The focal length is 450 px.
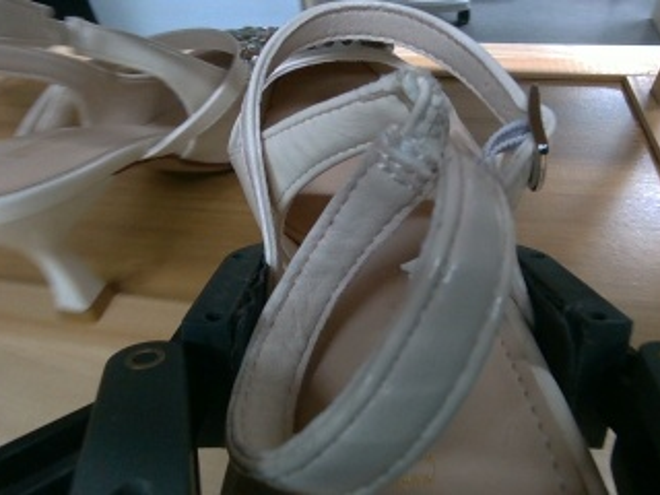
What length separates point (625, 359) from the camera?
0.236 feet

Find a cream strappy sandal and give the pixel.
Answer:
(392, 300)

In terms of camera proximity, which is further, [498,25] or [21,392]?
[498,25]

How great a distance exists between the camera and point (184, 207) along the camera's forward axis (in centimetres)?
21.7

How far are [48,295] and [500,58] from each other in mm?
281

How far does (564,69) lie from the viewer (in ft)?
0.868

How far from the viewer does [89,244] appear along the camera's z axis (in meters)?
0.206

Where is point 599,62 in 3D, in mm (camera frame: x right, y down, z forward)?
(165, -113, 268)

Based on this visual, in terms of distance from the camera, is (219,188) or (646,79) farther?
(646,79)

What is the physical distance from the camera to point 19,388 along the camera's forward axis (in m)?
0.164

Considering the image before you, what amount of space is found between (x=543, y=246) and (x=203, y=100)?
156mm

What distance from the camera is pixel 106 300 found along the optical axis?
7.01 inches

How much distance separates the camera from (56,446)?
6.6 centimetres

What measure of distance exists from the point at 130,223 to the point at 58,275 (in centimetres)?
5.4

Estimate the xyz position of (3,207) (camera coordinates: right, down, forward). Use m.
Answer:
(-0.096, -0.012, 0.133)

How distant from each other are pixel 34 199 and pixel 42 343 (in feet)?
0.225

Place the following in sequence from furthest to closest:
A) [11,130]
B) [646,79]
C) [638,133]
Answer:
[11,130], [646,79], [638,133]

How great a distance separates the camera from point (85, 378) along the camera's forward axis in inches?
6.44
